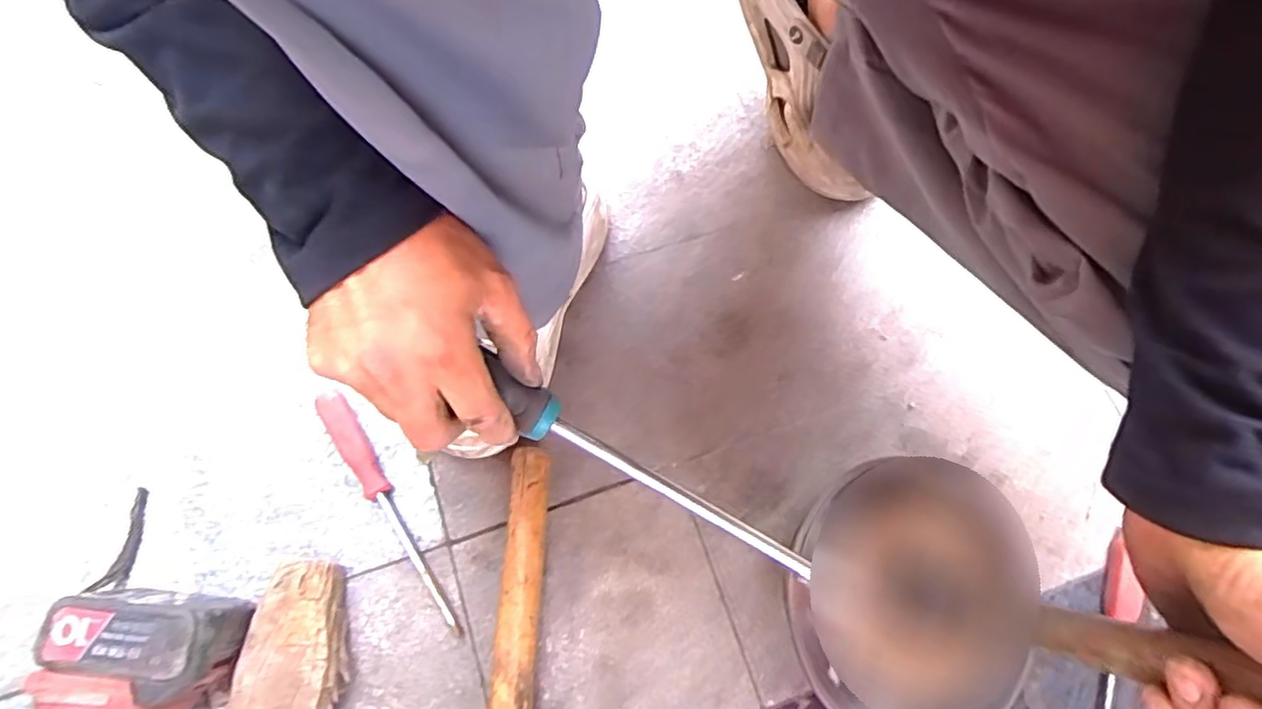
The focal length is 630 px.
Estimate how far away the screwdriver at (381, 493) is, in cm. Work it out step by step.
Opposite edges: (327, 391), (455, 632)
Real span across the line of sight ≈ 22.3 cm
Span in pixels = √((455 − 327)² + (632 − 391)²) = 273 px
Distance from the camera = focal length × real span ÷ span in pixels = 630 × 22.3 ÷ 273 = 51.5 cm
